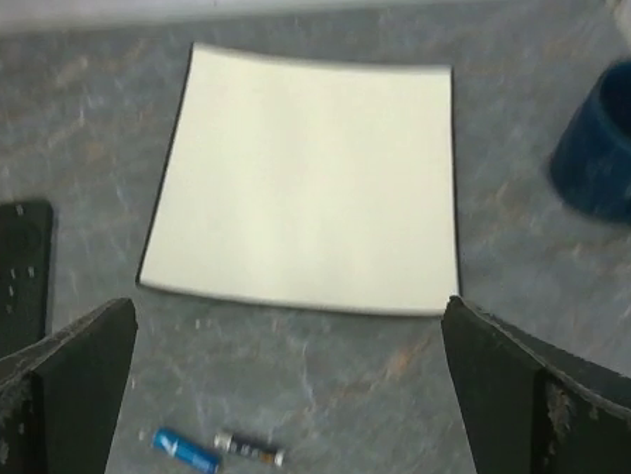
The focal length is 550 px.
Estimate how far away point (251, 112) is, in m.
0.43
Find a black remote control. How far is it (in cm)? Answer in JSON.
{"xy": [13, 313], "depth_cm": 35.9}
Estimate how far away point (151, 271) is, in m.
0.36
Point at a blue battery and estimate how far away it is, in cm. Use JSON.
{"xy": [166, 440], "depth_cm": 32.7}
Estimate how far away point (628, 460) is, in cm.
6.9
